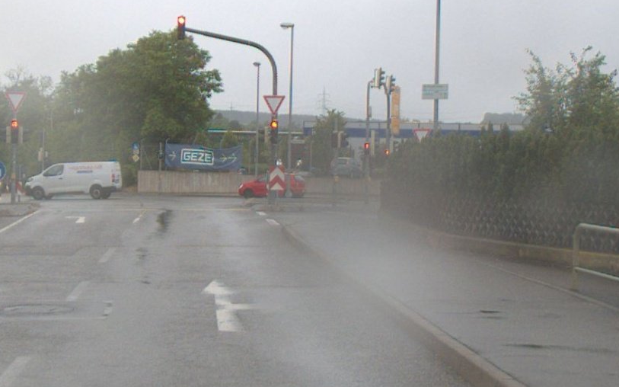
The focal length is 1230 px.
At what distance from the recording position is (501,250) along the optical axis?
18377mm

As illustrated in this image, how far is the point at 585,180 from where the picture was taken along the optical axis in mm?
17326

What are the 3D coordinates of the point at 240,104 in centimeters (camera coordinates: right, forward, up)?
(-236, 4175, 287)

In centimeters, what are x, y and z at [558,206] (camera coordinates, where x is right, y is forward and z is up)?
(348, 1753, -16)

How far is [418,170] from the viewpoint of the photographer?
74.9 feet

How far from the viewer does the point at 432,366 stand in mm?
9316

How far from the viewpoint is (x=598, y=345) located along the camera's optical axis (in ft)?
31.5

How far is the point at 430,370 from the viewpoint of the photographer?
9.13 m

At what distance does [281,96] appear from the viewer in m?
45.2

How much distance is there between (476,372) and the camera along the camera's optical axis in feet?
29.3

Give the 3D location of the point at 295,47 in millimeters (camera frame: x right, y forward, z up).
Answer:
(-492, 41616, 4715)

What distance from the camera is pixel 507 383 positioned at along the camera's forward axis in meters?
8.21

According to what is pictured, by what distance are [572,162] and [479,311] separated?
633 centimetres

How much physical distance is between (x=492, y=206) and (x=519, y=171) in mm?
832
